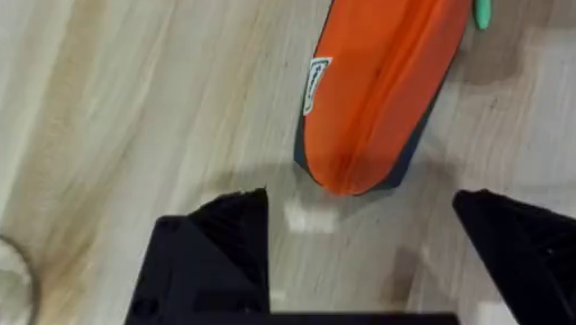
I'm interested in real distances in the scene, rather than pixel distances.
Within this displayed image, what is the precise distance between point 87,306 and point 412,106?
273 mm

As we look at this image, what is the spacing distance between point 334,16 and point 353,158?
0.103m

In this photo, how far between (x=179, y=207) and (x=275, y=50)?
0.462ft

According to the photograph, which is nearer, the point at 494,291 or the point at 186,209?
the point at 494,291

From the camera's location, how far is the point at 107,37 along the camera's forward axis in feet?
1.101

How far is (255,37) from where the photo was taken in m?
0.318

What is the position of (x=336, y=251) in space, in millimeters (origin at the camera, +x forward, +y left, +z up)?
(287, -34, -62)

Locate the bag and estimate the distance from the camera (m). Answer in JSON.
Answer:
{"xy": [380, 75], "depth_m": 0.211}

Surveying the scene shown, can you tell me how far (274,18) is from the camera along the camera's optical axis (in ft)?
1.044

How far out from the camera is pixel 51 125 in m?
0.331

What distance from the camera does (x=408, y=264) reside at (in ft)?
0.917

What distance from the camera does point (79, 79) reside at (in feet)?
1.094

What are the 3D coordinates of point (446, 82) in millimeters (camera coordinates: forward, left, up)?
(294, -111, 56)

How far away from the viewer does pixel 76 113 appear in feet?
1.080

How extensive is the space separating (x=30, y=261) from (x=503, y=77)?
379 millimetres

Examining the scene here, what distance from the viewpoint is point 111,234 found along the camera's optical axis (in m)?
0.310

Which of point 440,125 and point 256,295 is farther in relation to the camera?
point 440,125
